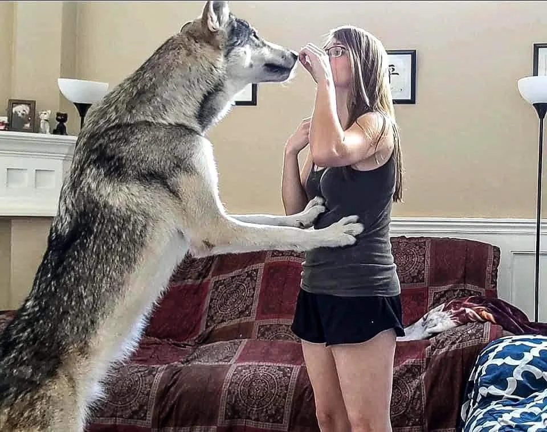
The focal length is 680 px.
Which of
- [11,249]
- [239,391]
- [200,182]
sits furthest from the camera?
[11,249]

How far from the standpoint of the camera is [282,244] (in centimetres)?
175

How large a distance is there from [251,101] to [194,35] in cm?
232

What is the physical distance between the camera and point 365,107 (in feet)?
5.89

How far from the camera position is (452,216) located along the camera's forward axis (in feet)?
12.9

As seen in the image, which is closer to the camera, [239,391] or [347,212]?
[347,212]

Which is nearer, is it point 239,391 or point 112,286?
point 112,286

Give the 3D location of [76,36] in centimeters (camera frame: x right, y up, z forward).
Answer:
(-126, 115, 433)

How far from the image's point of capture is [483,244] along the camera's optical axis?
11.6ft

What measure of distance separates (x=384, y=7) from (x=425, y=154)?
35.8 inches

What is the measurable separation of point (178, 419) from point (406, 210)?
1.88 metres

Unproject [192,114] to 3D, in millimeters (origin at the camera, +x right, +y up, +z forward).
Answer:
(-219, 276, 1824)

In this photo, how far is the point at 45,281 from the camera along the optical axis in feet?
5.85

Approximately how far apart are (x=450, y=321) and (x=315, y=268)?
148 centimetres

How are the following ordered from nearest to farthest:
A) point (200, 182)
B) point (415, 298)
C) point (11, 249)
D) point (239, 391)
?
point (200, 182) → point (239, 391) → point (415, 298) → point (11, 249)

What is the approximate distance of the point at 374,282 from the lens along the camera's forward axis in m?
1.73

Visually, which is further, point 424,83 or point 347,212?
point 424,83

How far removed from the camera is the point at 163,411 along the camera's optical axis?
281cm

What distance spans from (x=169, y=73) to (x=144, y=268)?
1.73 ft

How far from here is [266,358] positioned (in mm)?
3016

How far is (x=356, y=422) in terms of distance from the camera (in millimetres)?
1741

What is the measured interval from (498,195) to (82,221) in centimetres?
276

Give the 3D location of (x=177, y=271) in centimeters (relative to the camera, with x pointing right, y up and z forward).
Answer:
(-52, -30, 369)
